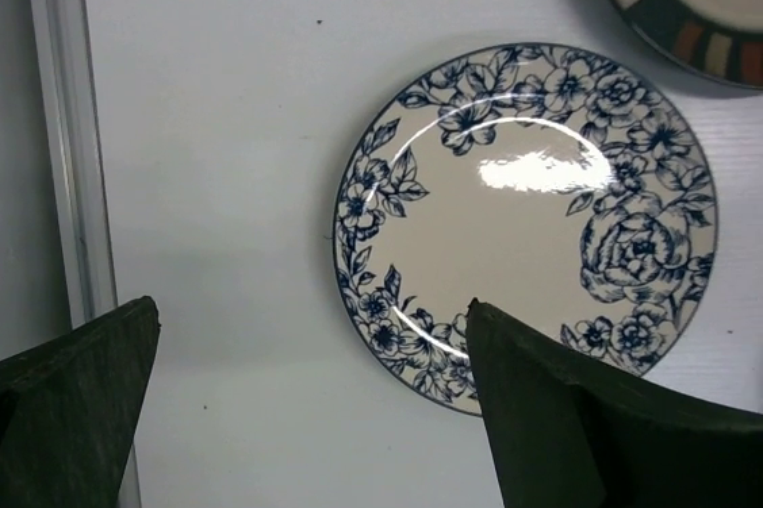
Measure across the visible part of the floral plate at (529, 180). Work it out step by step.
Actual size ≈ 21.6 cm
Opposite edges: (335, 266), (710, 176)
Size in pixels = √((710 - 335)² + (266 - 176)²) = 386 px
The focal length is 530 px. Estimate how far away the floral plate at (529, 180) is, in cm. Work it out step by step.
Depth = focal length · actual size / size in pixels = 530 · 21.6 / 386 = 29.7 cm
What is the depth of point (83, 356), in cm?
10.5
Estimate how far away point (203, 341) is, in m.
0.34
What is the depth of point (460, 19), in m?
0.31
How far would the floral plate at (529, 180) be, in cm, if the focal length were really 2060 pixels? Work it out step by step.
Depth = focal length · actual size / size in pixels = 2060 · 21.6 / 386 = 115.3 cm
